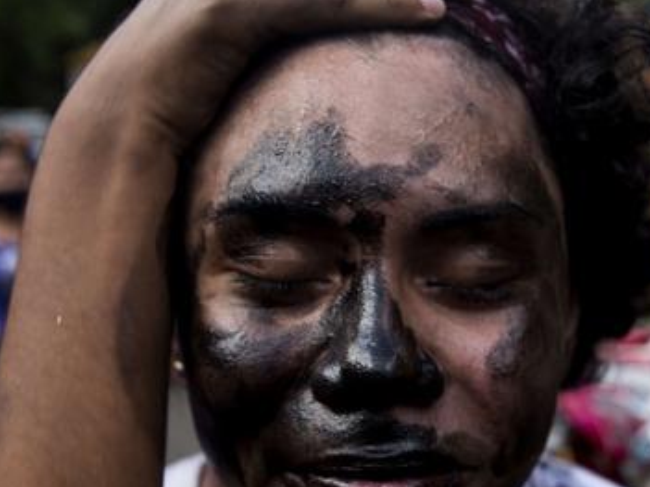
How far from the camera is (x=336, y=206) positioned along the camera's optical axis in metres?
1.22

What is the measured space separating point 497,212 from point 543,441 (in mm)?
266

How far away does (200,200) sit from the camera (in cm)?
129

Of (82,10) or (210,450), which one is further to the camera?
(82,10)

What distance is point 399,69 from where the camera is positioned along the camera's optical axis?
127 centimetres

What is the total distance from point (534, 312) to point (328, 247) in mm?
238

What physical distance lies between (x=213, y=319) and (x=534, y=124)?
42 centimetres

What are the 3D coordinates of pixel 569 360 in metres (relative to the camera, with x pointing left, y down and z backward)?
(-0.31, 0.15, -1.51)

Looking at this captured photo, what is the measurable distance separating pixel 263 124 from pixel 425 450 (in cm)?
38

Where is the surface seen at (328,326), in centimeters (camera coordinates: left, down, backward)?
(0, 8, -121)

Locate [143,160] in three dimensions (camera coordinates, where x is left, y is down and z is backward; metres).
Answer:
(0.19, -0.09, -1.24)

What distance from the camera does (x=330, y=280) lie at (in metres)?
1.23

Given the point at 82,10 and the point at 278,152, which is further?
the point at 82,10

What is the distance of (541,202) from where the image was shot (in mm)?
1296

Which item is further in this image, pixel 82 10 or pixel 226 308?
pixel 82 10

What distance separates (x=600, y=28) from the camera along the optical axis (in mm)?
1455

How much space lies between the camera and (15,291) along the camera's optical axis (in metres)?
1.25

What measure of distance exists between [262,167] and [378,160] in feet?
0.40

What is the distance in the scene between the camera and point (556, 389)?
4.38ft

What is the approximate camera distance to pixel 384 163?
122 centimetres

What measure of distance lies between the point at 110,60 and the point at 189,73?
92mm
